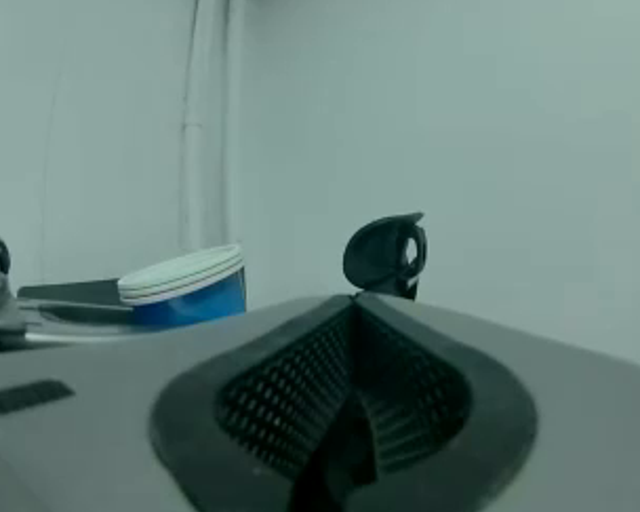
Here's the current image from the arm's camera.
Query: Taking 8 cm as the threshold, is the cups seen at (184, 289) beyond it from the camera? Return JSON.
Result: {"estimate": true}
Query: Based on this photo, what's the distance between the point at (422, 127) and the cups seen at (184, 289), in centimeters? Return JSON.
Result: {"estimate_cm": 114.8}
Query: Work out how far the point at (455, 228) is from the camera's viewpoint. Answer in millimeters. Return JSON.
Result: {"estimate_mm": 1108}
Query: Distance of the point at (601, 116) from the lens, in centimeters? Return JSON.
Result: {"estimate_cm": 78.9}
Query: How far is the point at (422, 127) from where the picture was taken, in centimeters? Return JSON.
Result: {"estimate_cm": 109.4}
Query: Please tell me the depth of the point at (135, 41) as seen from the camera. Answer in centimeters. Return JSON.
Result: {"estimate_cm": 96.1}
